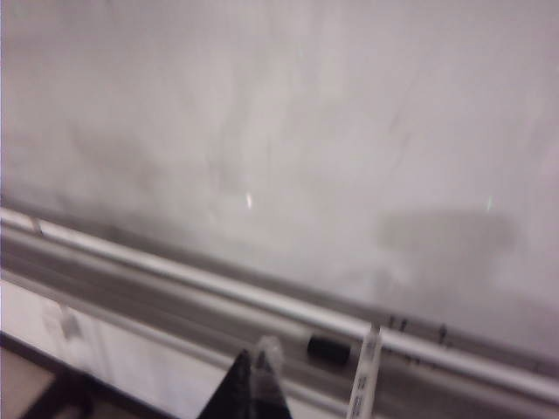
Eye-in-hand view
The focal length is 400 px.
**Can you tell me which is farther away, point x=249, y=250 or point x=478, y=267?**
point x=249, y=250

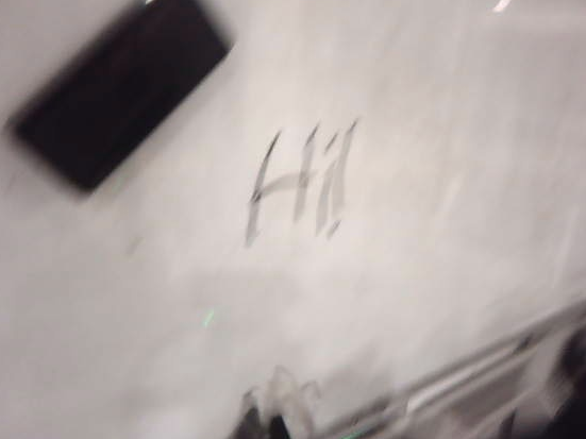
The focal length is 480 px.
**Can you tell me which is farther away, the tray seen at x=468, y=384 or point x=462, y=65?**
the tray seen at x=468, y=384

